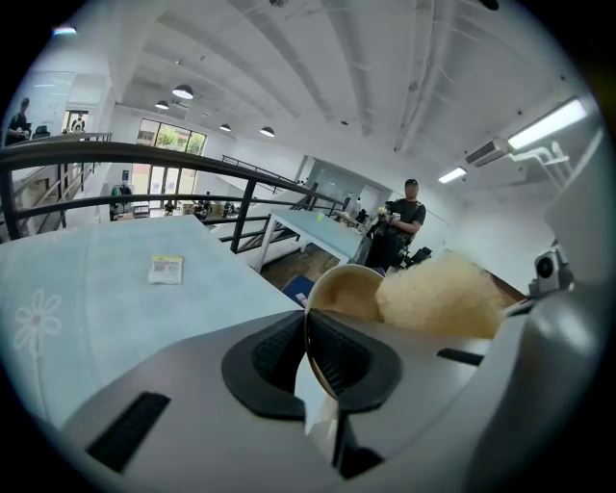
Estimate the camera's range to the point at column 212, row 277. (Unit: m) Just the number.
0.35
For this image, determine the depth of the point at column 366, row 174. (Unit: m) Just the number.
4.40
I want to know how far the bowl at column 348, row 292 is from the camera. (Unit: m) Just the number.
0.14
